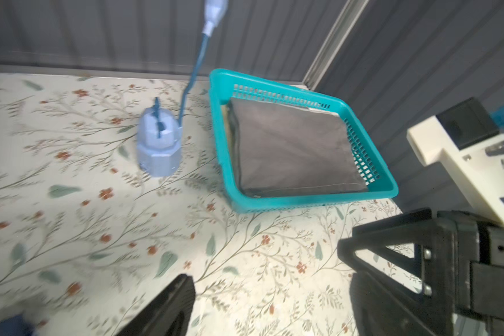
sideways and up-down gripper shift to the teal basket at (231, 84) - left 0.074 m, then up 0.060 m
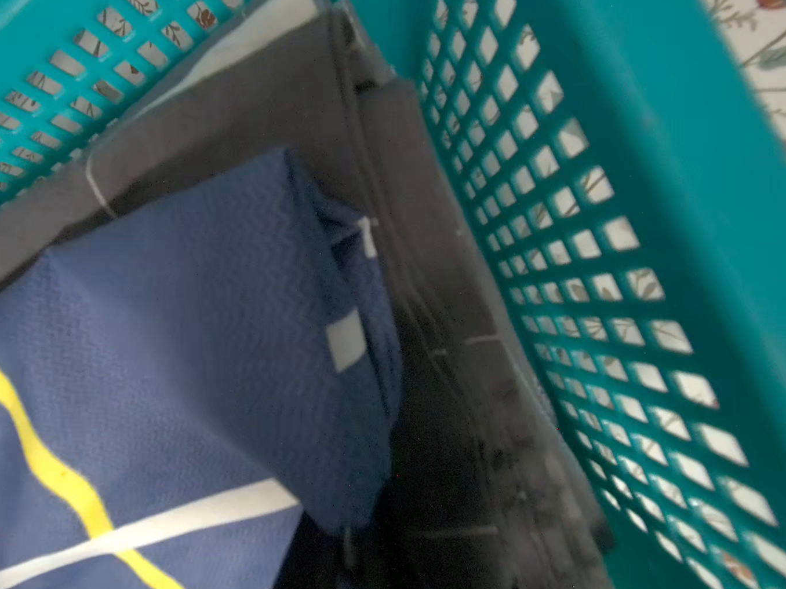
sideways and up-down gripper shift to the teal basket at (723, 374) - right 0.065 m, then up 0.042 m
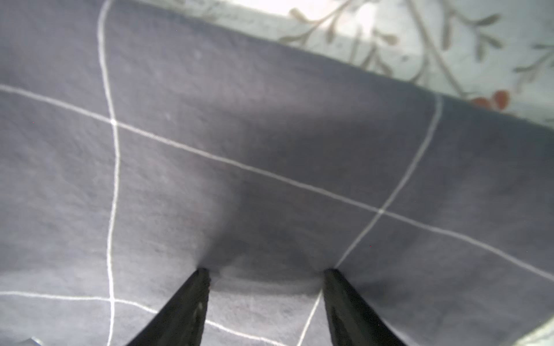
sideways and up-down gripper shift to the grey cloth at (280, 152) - right 0.003 m, then up 0.061 m
